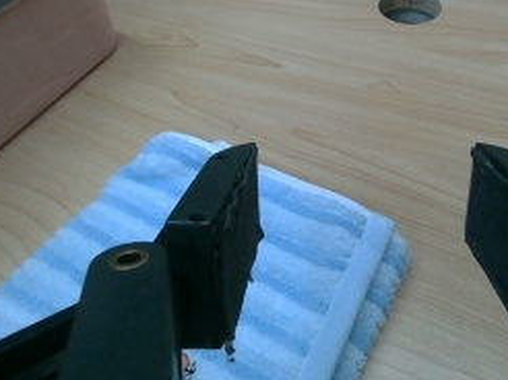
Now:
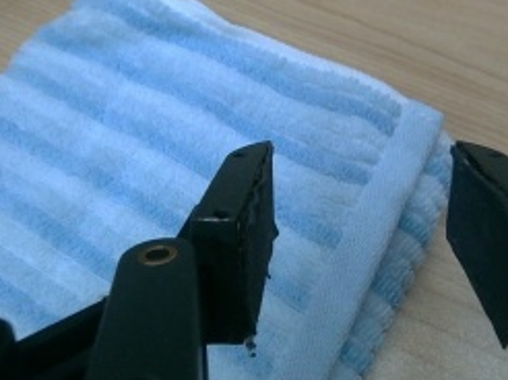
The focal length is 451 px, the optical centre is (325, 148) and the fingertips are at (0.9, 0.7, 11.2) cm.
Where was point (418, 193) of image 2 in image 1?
[379, 275]
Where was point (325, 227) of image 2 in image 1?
[318, 300]
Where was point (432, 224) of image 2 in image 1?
[390, 296]
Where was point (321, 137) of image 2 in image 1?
[314, 240]
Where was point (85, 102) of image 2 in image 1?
[156, 219]
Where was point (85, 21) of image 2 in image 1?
[154, 163]
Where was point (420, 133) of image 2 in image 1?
[379, 235]
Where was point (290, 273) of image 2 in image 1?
[296, 332]
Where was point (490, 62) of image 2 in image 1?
[433, 179]
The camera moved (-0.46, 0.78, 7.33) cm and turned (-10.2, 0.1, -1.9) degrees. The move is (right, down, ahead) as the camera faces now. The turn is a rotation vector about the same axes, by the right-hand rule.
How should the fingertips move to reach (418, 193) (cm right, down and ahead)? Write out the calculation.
Same point in image 1: (379, 275)
Lens distortion: small
Corrected for the turn = (379, 275) rotated by (10.2, -0.1, 1.9) degrees = (374, 193)
Disparity in x = 374 - 418 = -44 px
Pixels from centre = 374 - 325 = 49 px
Depth = (focal length * move right - pixels from centre * move ahead) / disparity = (451 * (-0.46) - 49 * 7.33) / (-44) = (-207.46 - 359.17) / (-44) = -566.63 / (-44) = 12.9 cm
Right of the camera = (x - centre x) * depth / focal length = (418 - 325) * 12.9 / 451 = 2.7 cm
Down from the camera = (y - centre y) * depth / focal length = (193 - 148) * 12.9 / 451 = 1.3 cm
From the fingertips = (right, down, depth) - fingertips = (2.7, 1.3, 12.9) - (0.9, 0.7, 11.2) = (1.8, 0.6, 1.7) cm
Between the fingers? maybe
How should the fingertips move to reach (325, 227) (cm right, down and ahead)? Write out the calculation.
Same point in image 1: (318, 300)
Lens distortion: small
Corrected for the turn = (318, 300) rotated by (10.2, -0.1, 1.9) degrees = (314, 215)
Disparity in y = 215 - 227 = -12 px
Pixels from centre = 215 - 148 = 67 px
Depth = (focal length * move down - pixels from centre * move ahead) / disparity = (451 * 0.78 - 67 * 7.33) / (-12) = (351.78 - 491.11) / (-12) = -139.33 / (-12) = 11.6 cm
Right of the camera = (x - centre x) * depth / focal length = (325 - 325) * 11.6 / 451 = 0.0 cm
Down from the camera = (y - centre y) * depth / focal length = (227 - 148) * 11.6 / 451 = 2.0 cm
From the fingertips = (right, down, depth) - fingertips = (0.0, 2.0, 11.6) - (0.9, 0.7, 11.2) = (-0.9, 1.3, 0.4) cm
Between the fingers? maybe
